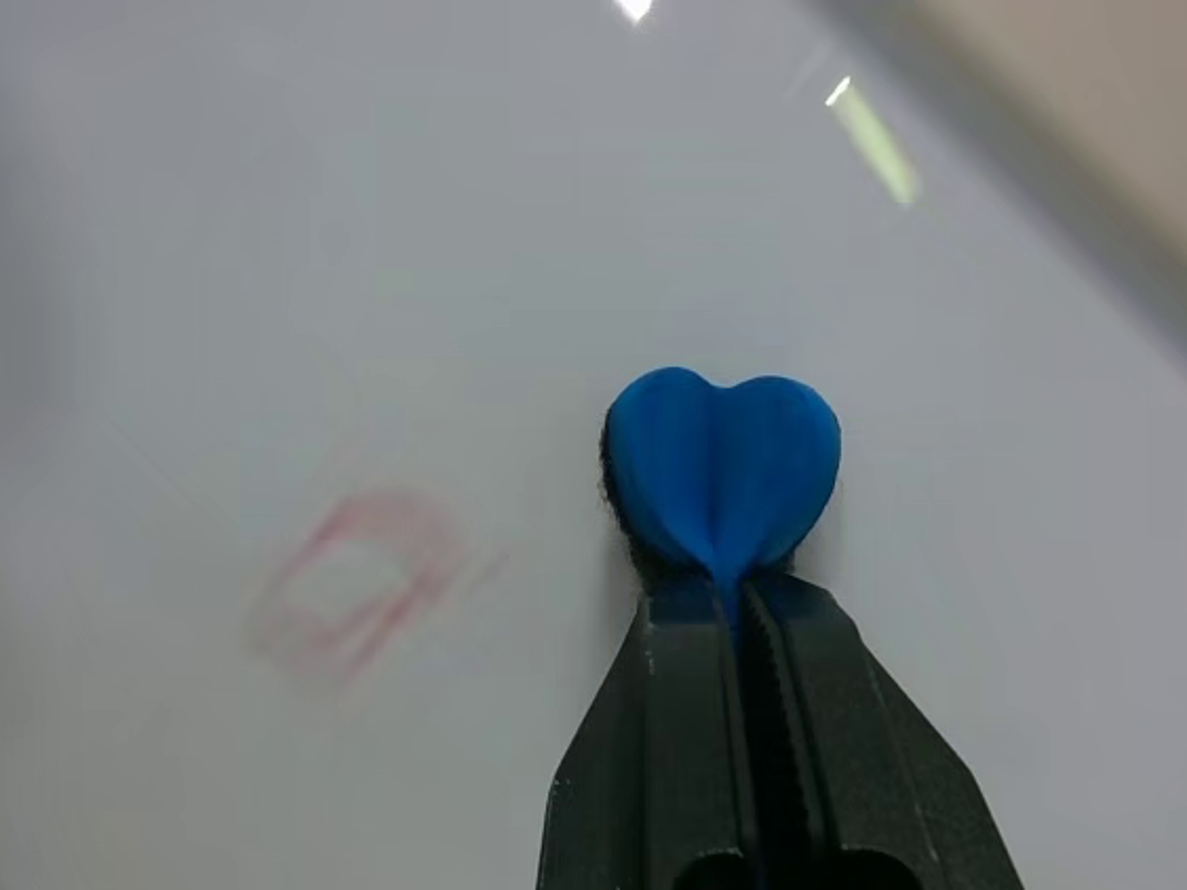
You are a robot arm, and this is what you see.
Q1. Set the gripper width for the small bright blue bone-shaped eraser: how wide is it? I need it in meters. Answer in JSON.
A1. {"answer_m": 0.028}

Q2. Next: overall length of the faint red fleck. I need it in meters. Answer in JSON.
A2. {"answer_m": 0.032}

Q3. Does the width of the faint red fleck exceed 0.04 m? Answer in JSON.
A3. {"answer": false}

Q4. Let me check the distance from the small bright blue bone-shaped eraser at pixel (722, 469) to the faint red fleck at pixel (418, 538). I need it in meters. Answer in JSON.
A4. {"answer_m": 0.045}

